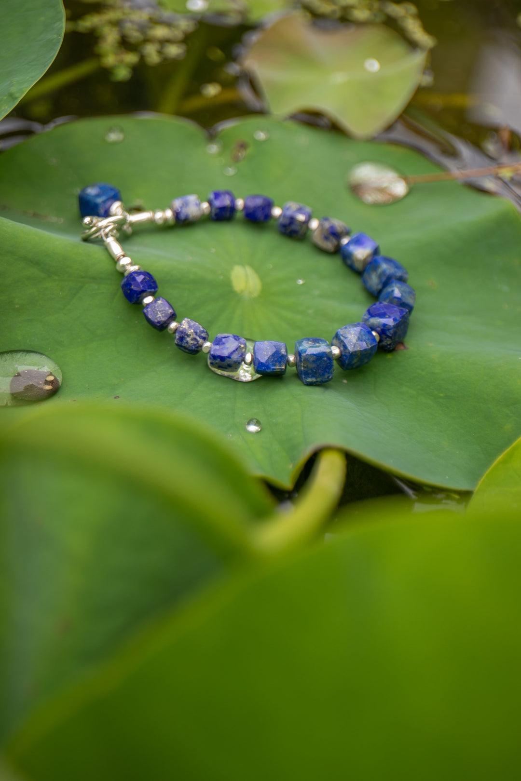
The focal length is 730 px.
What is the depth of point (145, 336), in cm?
16.5
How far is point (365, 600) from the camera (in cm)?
9.7
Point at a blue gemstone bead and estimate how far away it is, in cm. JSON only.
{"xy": [387, 323], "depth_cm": 16.7}
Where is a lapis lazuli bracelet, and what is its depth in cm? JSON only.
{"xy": [238, 347], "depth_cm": 16.0}
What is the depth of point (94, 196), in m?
0.18
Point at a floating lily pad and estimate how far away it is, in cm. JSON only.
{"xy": [336, 71], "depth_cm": 22.8}
